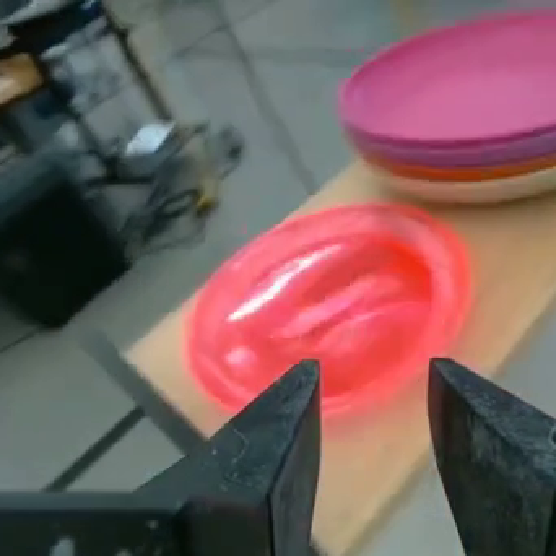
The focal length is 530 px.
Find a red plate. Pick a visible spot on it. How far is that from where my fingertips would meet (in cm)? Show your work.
Where the fingertips would meet: at (378, 390), depth ≈ 11.0 cm
Red plate: at (342, 291), depth ≈ 29.9 cm
Ahead = object depth - fingertip depth = 29.9 - 11.0 = 18.9 cm
Right of the fingertips ≈ -0.3 cm
Down from the fingertips ≈ -2.3 cm
Straight-line distance = √(ahead² + right² + down²) = √(18.9² + (-0.3)² + (-2.3)²) = 19.0 cm
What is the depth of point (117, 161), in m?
3.043
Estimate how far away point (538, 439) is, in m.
0.069
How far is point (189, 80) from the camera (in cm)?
410.7
